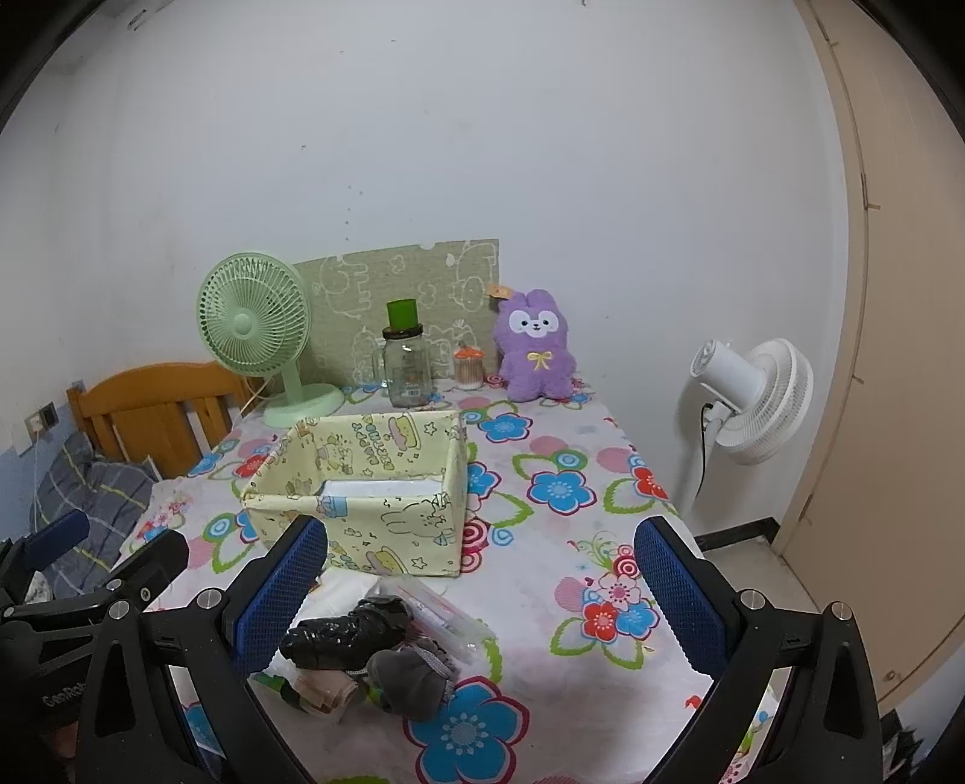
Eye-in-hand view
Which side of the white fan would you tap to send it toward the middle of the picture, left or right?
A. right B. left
A.
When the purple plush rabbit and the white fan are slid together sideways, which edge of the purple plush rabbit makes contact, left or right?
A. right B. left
A.
